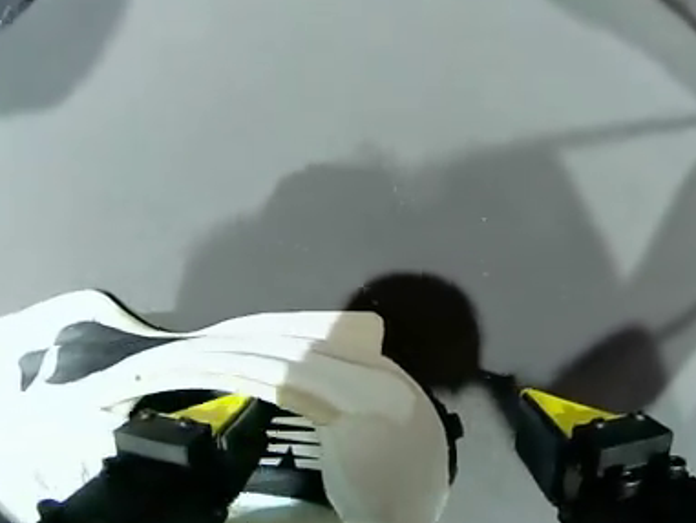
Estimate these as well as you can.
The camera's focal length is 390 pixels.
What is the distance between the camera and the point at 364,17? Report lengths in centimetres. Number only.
19.3
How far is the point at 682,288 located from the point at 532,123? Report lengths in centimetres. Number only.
14.7
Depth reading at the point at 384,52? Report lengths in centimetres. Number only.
19.2
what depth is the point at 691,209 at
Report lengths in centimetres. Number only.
18.0
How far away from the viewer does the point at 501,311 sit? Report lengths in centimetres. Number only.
18.4
